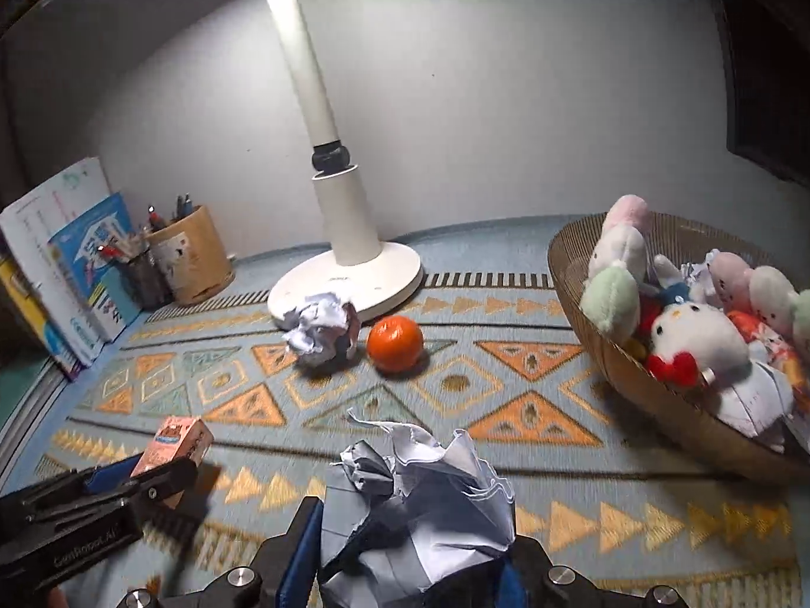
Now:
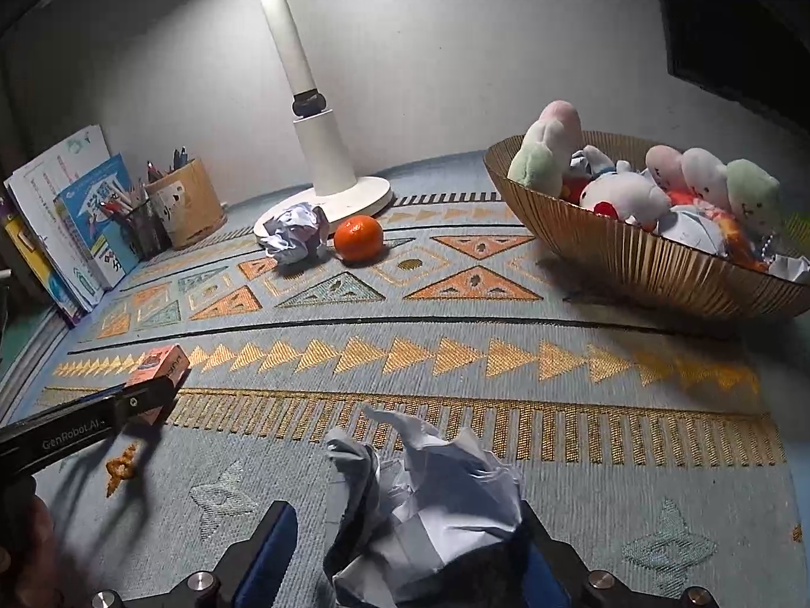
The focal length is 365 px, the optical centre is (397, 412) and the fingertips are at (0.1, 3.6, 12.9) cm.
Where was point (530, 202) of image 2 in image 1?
[602, 346]
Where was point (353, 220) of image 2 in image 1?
[389, 323]
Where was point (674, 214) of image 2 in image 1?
[749, 364]
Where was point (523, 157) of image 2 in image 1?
[605, 288]
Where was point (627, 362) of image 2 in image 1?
[680, 522]
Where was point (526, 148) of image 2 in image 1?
[606, 271]
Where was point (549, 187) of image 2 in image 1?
[629, 326]
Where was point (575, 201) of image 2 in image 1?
[648, 338]
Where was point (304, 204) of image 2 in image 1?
[331, 294]
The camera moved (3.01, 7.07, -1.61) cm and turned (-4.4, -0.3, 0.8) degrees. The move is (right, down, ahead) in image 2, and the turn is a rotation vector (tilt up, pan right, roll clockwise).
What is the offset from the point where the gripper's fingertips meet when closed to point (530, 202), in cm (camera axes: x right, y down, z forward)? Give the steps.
In image 1: (602, 346)
Lens distortion: too large to triangulate
Depth ~ 15.2 cm
Right of the camera ~ 6.7 cm
Down from the camera ~ -10.5 cm
From the fingertips = (right, down, depth) - fingertips = (6.7, -10.5, 15.2) - (0.1, 3.6, 12.9) = (6.6, -14.1, 2.3) cm
Between the fingers? no
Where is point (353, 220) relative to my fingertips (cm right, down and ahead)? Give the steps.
In image 1: (389, 323)
Lens distortion: too large to triangulate
Depth ~ 25.5 cm
Right of the camera ~ -3.5 cm
Down from the camera ~ -15.0 cm
From the fingertips = (right, down, depth) - fingertips = (-3.5, -15.0, 25.5) - (0.1, 3.6, 12.9) = (-3.6, -18.6, 12.6) cm
Between the fingers? no
